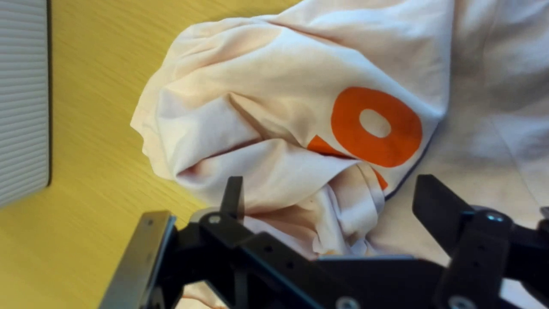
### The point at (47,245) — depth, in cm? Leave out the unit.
34.0

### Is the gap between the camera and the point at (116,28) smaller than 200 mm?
No

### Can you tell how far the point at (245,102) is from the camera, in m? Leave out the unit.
0.207

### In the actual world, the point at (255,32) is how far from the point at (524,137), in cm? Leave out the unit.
16.9

